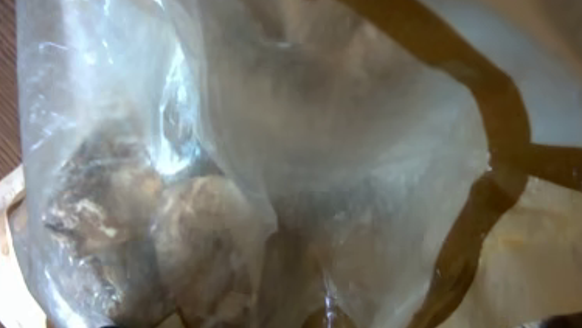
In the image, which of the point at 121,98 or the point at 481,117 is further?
the point at 121,98

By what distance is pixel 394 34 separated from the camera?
0.256 feet

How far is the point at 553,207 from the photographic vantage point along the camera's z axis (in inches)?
2.99

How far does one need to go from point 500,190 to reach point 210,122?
0.05 metres

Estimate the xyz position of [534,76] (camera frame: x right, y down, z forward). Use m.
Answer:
(0.037, -0.013, 0.072)

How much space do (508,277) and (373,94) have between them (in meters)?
0.04

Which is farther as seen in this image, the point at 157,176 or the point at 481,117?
the point at 157,176

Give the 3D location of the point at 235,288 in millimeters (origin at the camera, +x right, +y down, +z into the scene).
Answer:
(-10, 23, 94)

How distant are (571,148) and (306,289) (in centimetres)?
5.2

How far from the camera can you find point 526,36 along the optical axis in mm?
71

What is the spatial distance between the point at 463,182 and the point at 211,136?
0.148 feet

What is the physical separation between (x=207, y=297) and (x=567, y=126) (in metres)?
0.07

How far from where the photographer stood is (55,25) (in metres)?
0.12

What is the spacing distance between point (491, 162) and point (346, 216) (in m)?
0.03

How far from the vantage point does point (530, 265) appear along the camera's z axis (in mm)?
78

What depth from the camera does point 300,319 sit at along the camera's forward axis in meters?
0.09

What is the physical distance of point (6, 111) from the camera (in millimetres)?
179

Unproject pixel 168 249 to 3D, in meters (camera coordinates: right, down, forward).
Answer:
(-0.022, 0.016, 0.095)

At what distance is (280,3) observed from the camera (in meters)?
0.09

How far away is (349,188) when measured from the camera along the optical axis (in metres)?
0.09
